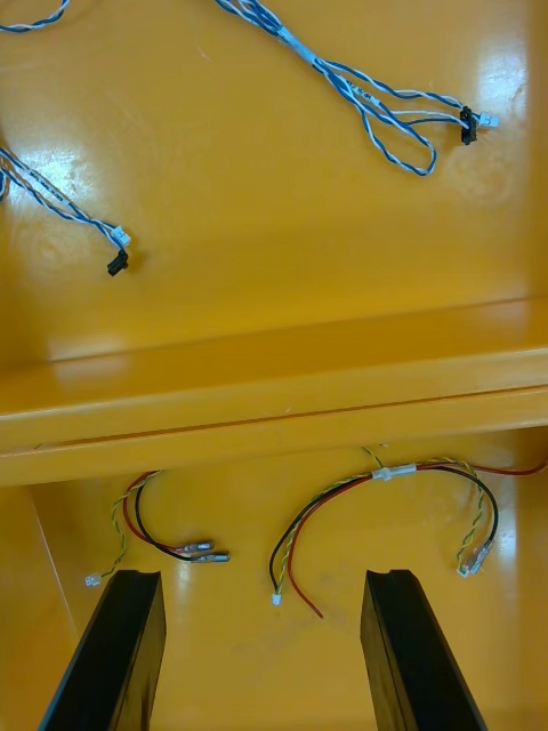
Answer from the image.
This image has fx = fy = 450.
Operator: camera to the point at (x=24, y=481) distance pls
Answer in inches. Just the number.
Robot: 7.2
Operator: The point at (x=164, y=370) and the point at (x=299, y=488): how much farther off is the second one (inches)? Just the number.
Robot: 2.1
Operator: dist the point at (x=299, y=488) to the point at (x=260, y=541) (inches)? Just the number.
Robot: 1.6
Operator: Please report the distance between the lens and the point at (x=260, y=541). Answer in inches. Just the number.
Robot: 10.3
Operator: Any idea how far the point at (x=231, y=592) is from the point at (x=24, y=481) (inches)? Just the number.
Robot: 5.8
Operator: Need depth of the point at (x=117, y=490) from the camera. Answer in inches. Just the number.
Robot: 10.1
